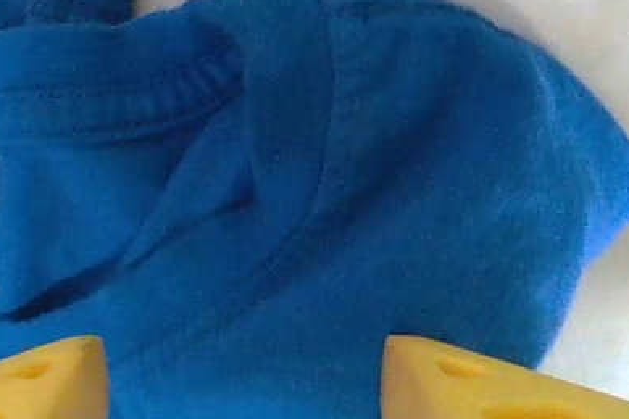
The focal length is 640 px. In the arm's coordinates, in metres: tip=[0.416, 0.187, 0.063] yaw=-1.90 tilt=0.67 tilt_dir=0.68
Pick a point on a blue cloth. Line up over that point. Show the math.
Blue cloth: pixel (242, 186)
Spot straight below the gripper: (288, 336)
Error right in the picture ≈ -0.015 m
Error up in the picture ≈ 0.022 m
Picture right, in the arm's axes = (cos(yaw), sin(yaw)) = (cos(-1.90), sin(-1.90)) = (-0.323, -0.946)
Picture up, in the arm's axes = (-sin(yaw), cos(yaw)) = (0.946, -0.323)
Move = error right × picture right + error up × picture up = -0.015 × (-0.323, -0.946) + 0.022 × (0.946, -0.323) = (0.026, 0.007) m
Goal = tip + move = (0.416, 0.187) + (0.026, 0.007) = (0.442, 0.194) m
Distance to move = √(0.026² + 0.007²) = 0.027 m
Lined up before moving (within 0.02 m)? 0.027 ≥ 0.02, so no
